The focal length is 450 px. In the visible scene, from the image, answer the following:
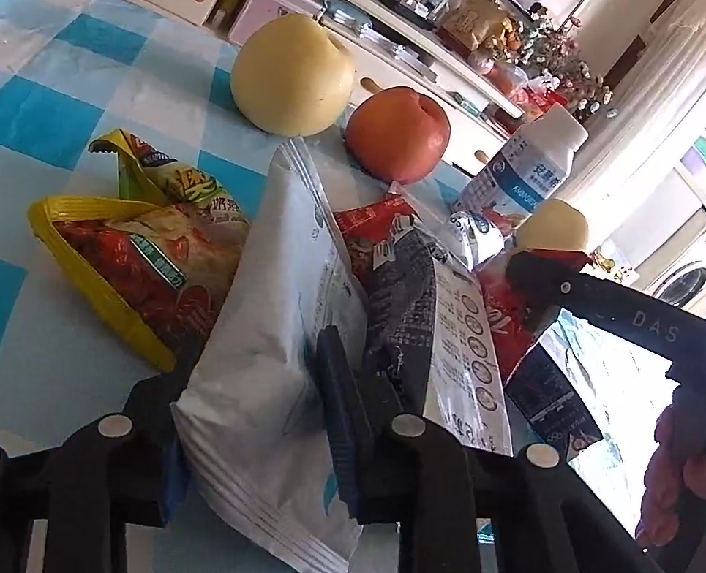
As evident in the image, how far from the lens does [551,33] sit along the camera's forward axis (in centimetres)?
149.0

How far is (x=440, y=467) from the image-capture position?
0.072 m

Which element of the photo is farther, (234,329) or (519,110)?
(519,110)

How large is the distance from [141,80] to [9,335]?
7.20 inches

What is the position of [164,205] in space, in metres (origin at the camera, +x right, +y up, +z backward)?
(-0.065, 0.028, -0.145)

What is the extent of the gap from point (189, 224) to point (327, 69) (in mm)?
154

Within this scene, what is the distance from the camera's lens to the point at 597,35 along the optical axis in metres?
1.550

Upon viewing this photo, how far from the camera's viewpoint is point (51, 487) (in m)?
0.054

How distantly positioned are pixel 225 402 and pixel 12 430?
66 millimetres

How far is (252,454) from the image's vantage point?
9.5cm

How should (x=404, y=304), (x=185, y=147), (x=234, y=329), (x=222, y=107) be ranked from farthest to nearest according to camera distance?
1. (x=222, y=107)
2. (x=185, y=147)
3. (x=404, y=304)
4. (x=234, y=329)

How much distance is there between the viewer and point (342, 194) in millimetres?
282

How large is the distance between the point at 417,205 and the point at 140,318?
256 mm

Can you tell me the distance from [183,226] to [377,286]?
87 mm

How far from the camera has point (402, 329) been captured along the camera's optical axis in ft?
0.523

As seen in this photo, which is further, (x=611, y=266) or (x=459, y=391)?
(x=611, y=266)

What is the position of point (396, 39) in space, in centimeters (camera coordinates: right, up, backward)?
(17.7, 80.6, -132.5)

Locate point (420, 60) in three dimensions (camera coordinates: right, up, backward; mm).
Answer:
(255, 747, -1370)

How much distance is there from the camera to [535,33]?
1.479m

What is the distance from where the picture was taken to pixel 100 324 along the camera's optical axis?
0.428ft

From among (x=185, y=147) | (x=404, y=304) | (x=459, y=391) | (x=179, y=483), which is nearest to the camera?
(x=179, y=483)

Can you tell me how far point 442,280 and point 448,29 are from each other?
1589 mm

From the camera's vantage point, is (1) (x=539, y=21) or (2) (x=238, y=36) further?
(1) (x=539, y=21)
